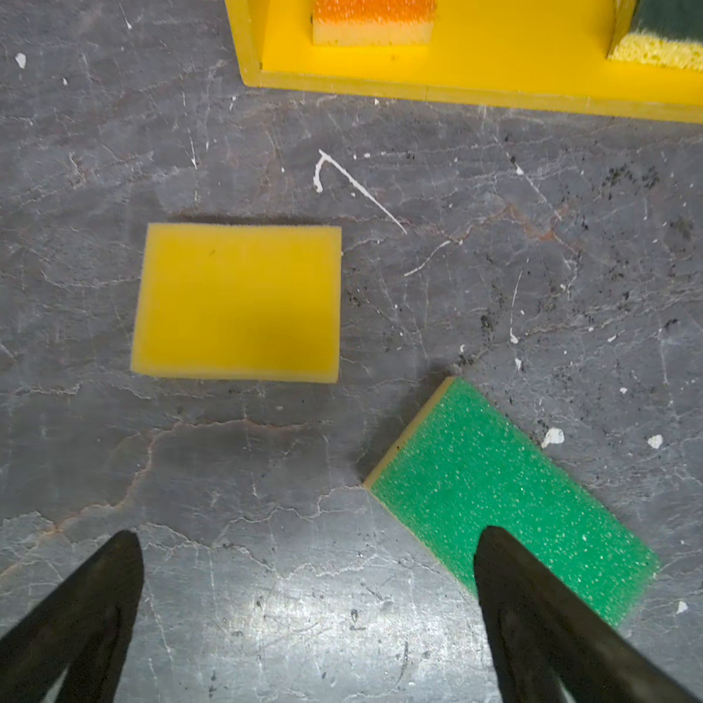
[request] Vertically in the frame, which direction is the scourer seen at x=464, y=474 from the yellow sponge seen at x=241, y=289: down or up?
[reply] down
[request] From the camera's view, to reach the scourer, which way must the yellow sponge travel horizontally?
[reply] right
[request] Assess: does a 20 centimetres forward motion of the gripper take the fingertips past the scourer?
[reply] yes
